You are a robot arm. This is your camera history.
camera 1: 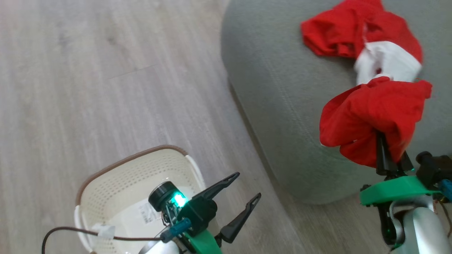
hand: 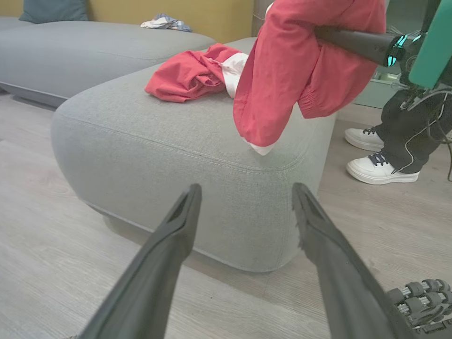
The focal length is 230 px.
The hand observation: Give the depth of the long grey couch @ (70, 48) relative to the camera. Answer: 0.988 m
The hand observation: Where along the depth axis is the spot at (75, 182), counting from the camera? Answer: 0.554 m
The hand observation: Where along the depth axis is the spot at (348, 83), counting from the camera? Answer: 0.214 m
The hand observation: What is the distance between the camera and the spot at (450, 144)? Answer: 1.011 m
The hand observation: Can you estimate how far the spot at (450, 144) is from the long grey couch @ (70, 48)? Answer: 1.808 m
